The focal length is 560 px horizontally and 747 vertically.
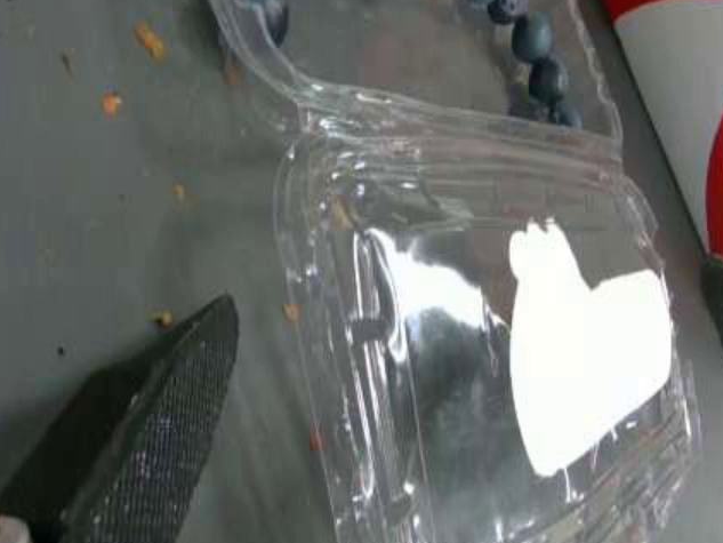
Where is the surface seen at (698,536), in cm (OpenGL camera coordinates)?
(13.6, -8.1, -21.3)

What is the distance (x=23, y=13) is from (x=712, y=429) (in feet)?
0.968

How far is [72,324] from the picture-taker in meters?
0.120

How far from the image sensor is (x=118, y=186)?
5.37 inches

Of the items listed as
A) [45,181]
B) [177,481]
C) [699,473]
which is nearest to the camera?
[177,481]

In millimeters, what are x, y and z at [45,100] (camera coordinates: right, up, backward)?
(-73, 30, -134)

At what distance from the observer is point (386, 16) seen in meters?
0.228

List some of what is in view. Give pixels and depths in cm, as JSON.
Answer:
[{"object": "smooth white label", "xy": [586, 359], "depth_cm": 17.2}]

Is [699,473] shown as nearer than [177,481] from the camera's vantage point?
No

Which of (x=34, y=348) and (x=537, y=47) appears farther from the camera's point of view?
(x=537, y=47)

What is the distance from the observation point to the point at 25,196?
0.124 metres

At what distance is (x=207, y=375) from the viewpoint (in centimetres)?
10.8

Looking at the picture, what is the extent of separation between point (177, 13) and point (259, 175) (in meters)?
0.045

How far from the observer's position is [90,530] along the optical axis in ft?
0.243

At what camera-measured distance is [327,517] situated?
134 mm

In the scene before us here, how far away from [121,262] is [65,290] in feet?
0.040

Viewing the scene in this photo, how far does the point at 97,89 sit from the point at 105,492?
9.1 centimetres

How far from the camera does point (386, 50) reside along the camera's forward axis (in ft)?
0.718
